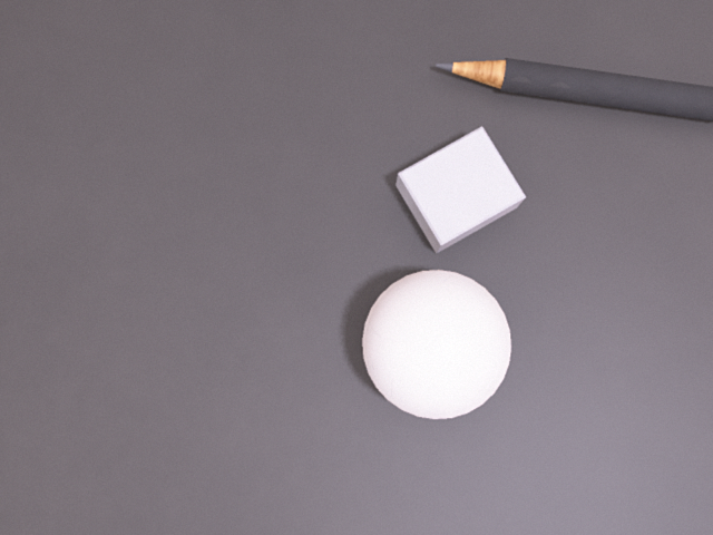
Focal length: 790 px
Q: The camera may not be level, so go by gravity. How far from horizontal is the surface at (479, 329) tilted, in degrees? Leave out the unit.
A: 30
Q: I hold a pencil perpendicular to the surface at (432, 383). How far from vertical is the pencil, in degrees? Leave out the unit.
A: 35
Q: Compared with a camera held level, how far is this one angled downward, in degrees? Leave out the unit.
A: 82
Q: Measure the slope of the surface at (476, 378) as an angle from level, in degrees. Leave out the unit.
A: 40
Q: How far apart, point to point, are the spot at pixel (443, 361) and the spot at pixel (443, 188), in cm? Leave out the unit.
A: 5.9
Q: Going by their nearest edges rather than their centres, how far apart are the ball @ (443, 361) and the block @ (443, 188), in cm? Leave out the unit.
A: 0.9
